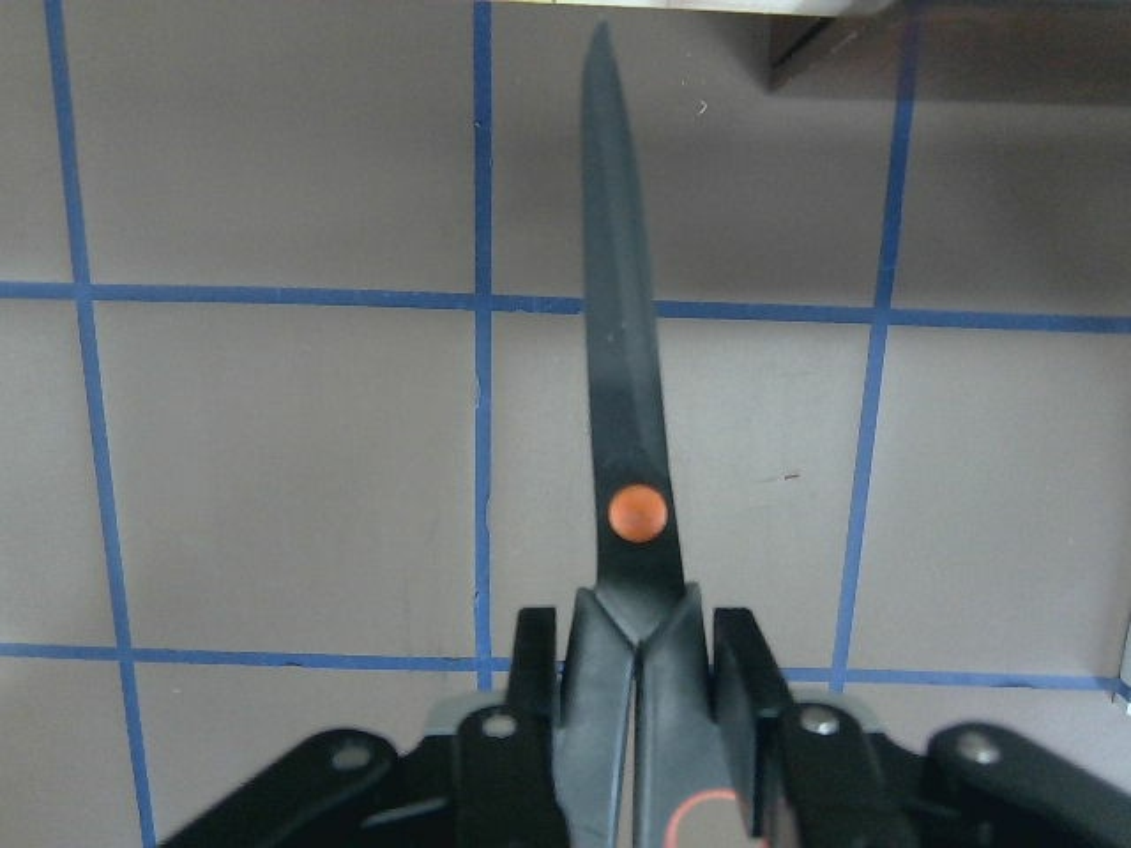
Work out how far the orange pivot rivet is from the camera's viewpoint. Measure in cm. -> ~15.0 cm
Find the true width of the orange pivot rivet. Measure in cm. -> ~1.1 cm
